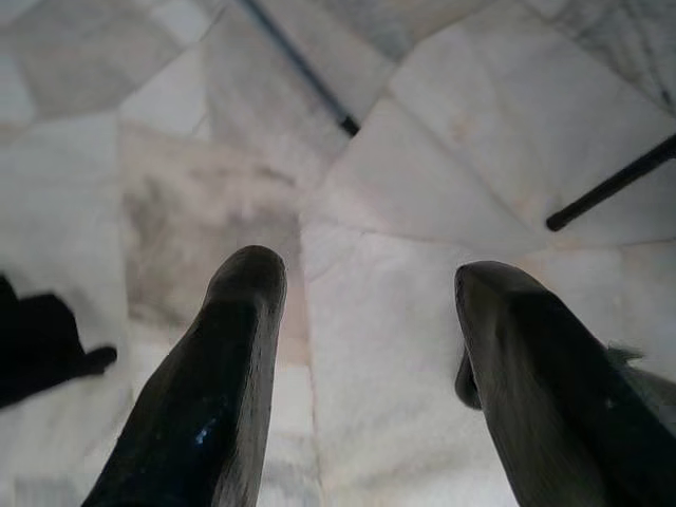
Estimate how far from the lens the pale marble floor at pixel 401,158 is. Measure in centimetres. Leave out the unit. 66.1
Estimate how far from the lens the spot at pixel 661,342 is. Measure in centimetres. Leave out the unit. 59.8
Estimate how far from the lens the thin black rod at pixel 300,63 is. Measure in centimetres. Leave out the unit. 56.0
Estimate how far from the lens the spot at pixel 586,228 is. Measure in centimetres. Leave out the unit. 62.1
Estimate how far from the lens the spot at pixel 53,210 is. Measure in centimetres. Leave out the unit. 78.1
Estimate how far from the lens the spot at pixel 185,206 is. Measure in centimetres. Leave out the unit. 70.3
